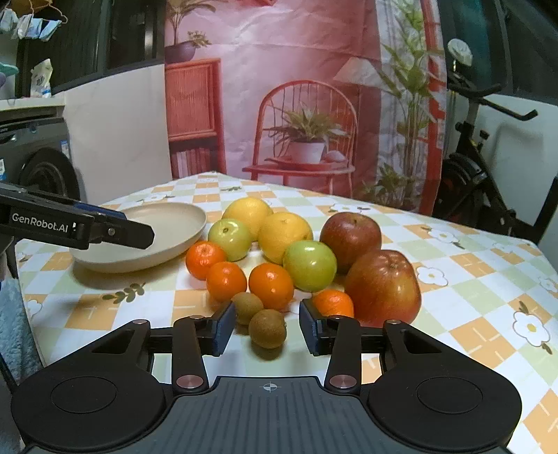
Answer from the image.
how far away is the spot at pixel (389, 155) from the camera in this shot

Approx. 100.8 centimetres.

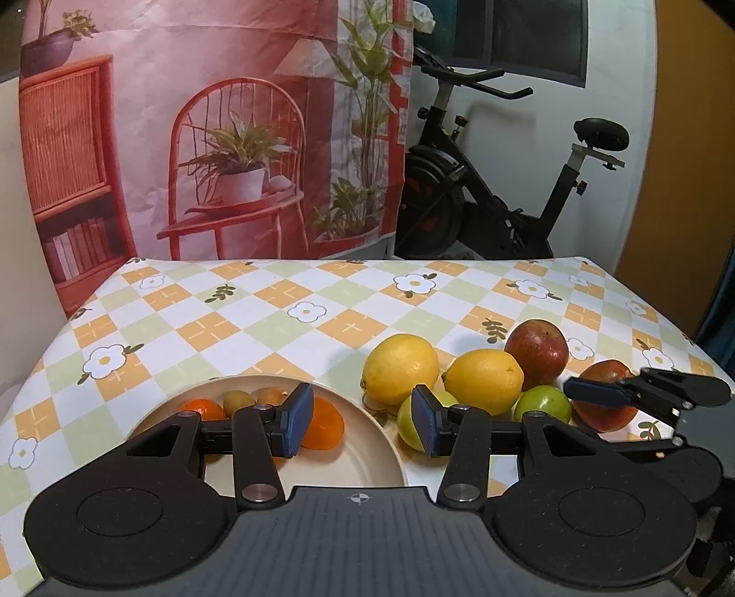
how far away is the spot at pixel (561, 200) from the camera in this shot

Approx. 101.0 centimetres.

